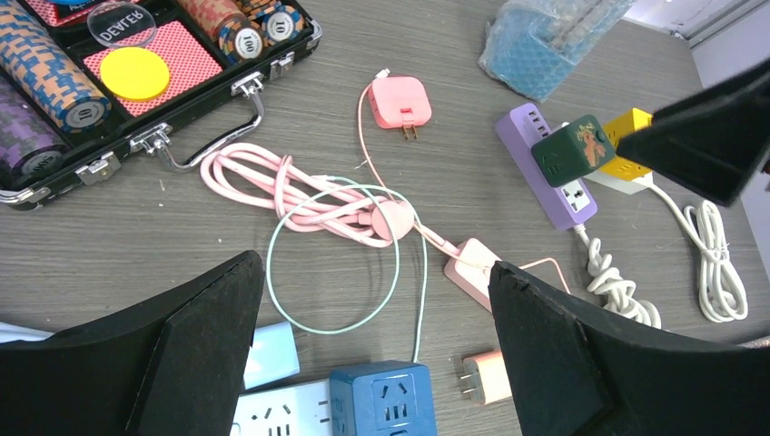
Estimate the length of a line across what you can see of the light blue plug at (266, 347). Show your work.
True size: about 4.1 cm
Edge pixels: (262, 327), (273, 381)
Size in the image = sqrt((273 - 262)^2 + (381 - 327)^2) = 55 px
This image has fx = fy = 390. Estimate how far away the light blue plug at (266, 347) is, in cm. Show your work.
Depth = focal length * true size / size in the image = 390 * 4.1 / 55 = 29.1 cm
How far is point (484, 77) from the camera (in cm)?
51.4
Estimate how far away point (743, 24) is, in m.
0.708
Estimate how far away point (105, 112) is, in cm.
31.4
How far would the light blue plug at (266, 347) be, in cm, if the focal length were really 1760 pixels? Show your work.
Depth = focal length * true size / size in the image = 1760 * 4.1 / 55 = 131.2 cm
